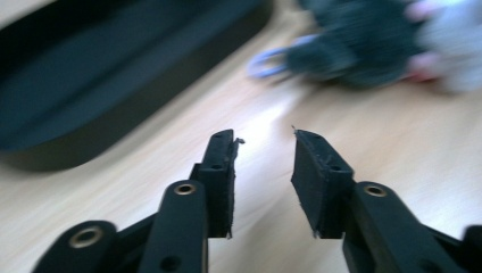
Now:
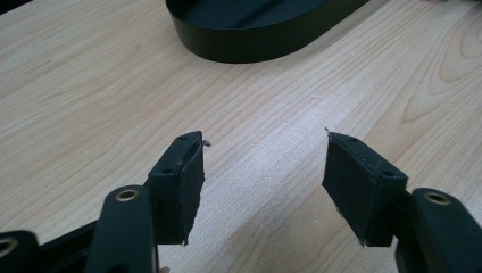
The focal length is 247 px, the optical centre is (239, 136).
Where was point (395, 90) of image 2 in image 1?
hidden
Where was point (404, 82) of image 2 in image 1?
hidden
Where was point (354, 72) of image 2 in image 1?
[146, 196]
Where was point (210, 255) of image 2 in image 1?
out of view
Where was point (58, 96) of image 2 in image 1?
out of view
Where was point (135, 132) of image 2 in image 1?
out of view
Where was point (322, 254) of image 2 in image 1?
out of view
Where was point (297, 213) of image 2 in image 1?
out of view
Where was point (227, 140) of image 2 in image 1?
out of view
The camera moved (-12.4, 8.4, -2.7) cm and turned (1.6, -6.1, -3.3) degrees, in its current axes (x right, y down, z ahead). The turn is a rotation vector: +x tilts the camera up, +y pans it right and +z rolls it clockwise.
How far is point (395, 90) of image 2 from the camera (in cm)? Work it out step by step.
In image 1: hidden, so can't triangulate
Estimated depth ~ 16.2 cm
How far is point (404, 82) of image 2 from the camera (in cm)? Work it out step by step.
In image 1: hidden, so can't triangulate
Estimated depth ~ 16.5 cm
